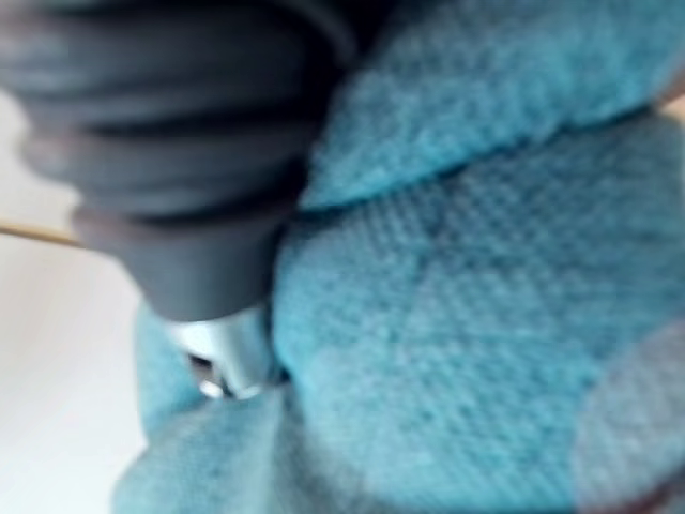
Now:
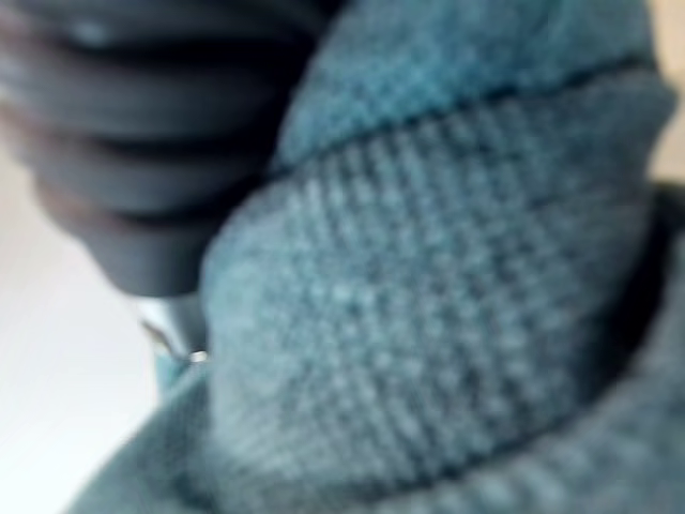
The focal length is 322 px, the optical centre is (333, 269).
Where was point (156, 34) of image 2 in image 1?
on the gripper
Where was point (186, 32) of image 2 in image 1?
on the gripper
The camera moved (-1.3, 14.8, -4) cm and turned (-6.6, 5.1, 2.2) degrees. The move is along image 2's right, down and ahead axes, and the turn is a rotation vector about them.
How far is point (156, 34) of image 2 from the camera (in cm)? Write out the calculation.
Same point in image 1: it moves with the camera, so can't triangulate
Depth ≈ 3.9 cm
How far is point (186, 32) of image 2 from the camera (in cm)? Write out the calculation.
Same point in image 1: it moves with the camera, so can't triangulate
Depth ≈ 3.9 cm
